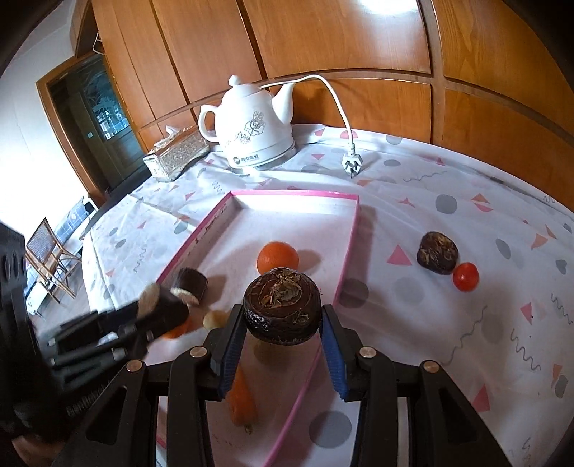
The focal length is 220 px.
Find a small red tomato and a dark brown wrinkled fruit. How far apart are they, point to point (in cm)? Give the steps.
Small red tomato: at (465, 274), depth ≈ 15.1 cm
Dark brown wrinkled fruit: at (282, 302), depth ≈ 10.3 cm
Offset across the image ≈ 17.0 cm
Depth offset = 15.1 - 10.3 = 4.8 cm
Distance = √(offset across the image² + depth offset²) = √(17.0² + 4.8²) = 17.7 cm
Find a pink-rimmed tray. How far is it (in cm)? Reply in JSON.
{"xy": [318, 222], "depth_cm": 25.6}
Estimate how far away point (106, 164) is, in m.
2.759
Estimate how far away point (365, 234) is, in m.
0.228
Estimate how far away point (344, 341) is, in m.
0.082
